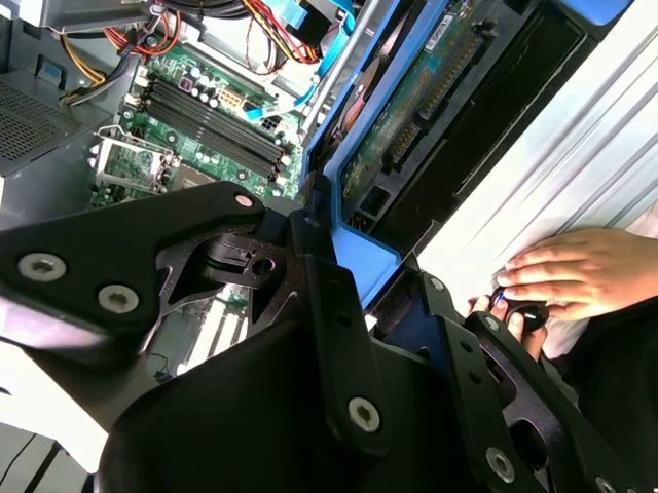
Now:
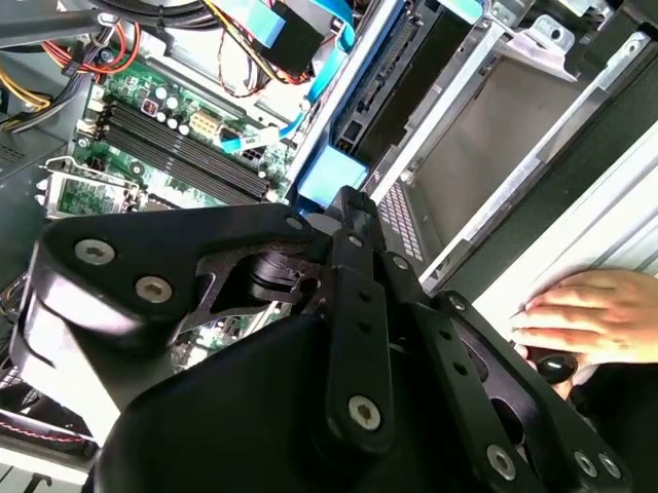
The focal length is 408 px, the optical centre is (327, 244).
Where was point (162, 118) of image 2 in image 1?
[196, 93]
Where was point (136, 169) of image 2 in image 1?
[171, 138]
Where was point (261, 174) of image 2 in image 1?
[277, 141]
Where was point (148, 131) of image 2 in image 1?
[183, 105]
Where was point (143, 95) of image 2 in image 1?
[179, 74]
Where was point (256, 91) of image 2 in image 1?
[274, 71]
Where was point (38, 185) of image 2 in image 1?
[91, 149]
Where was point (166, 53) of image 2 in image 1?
[199, 40]
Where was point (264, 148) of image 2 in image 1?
[280, 118]
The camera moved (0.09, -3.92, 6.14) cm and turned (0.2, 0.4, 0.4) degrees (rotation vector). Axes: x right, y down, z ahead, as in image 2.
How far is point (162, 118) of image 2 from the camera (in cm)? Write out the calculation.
Match in image 1: (196, 93)
Lens distortion: small
Without the rotation = (196, 93) rotated by (-0.2, -0.4, -0.4) degrees = (192, 95)
Shift in x = 192 - 162 = 30 px
Pixels from centre = 192 - 327 = -135 px
Depth = (focal length * move right - pixels from centre * move ahead) / shift = (408 * 0.09 - (-135) * 6.14) / 30 = (36.72 - (-828.9)) / 30 = 865.62 / 30 = 28.9 cm
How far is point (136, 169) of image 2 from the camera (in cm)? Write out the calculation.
Match in image 1: (171, 138)
Lens distortion: small
Without the rotation = (171, 138) rotated by (-0.2, -0.4, -0.4) degrees = (167, 140)
Shift in x = 167 - 136 = 31 px
Pixels from centre = 167 - 327 = -160 px
Depth = (focal length * move right - pixels from centre * move ahead) / shift = (408 * 0.09 - (-160) * 6.14) / 31 = (36.72 - (-982.4)) / 31 = 1019.12 / 31 = 32.9 cm
